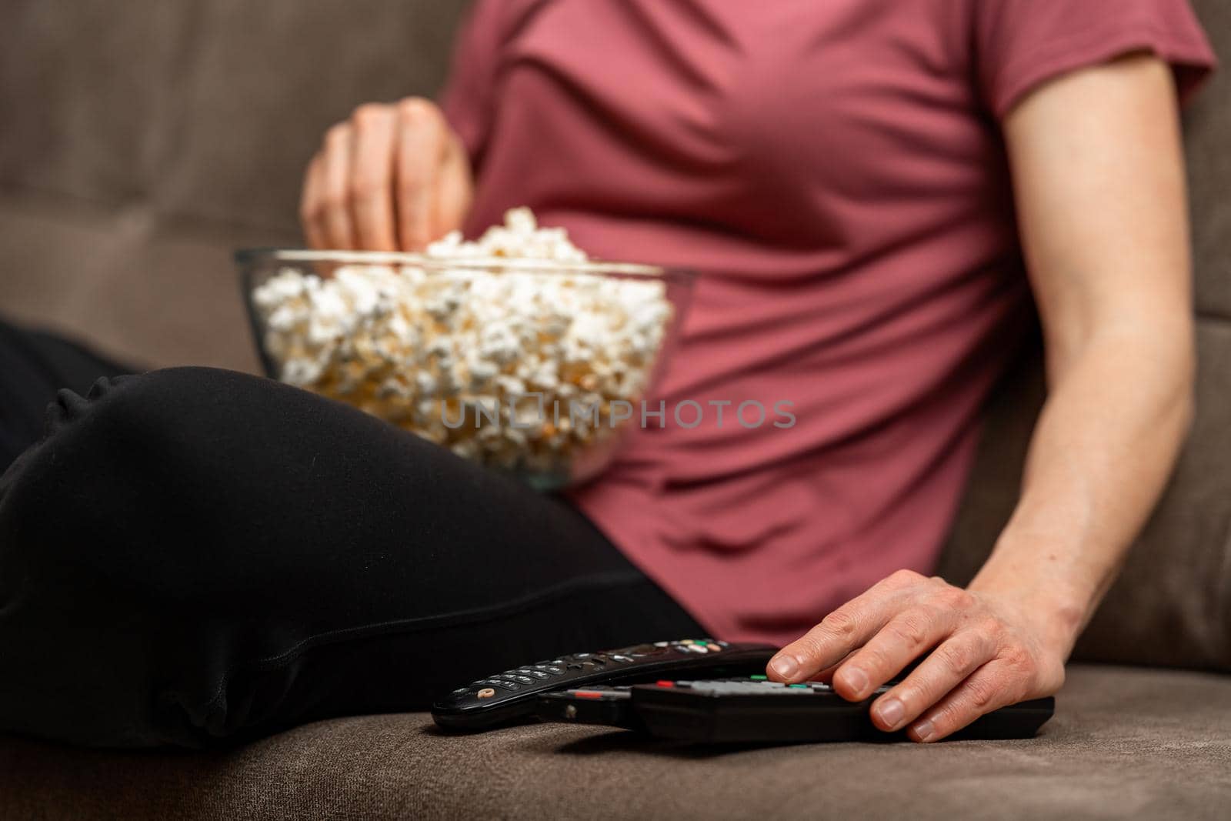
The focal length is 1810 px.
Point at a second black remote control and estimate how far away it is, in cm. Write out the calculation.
Position in the image: (592, 671)
Edges: (432, 708), (777, 649)
Apparent size = √((777 − 432)² + (708 − 649)²) = 350 px
Actual size ≈ 15.4 cm
Distance = focal length × actual size / apparent size = 1810 × 15.4 / 350 = 79.6 cm
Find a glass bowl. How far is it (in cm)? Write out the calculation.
Position in the image: (472, 348)
Edges: (250, 312), (656, 375)
Apparent size = √((656 − 250)² + (375 − 312)²) = 411 px
Actual size ≈ 21.3 cm
Distance = focal length × actual size / apparent size = 1810 × 21.3 / 411 = 93.8 cm
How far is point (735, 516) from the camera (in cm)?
108.3
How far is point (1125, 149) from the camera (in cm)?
100.0
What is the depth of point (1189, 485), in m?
1.087
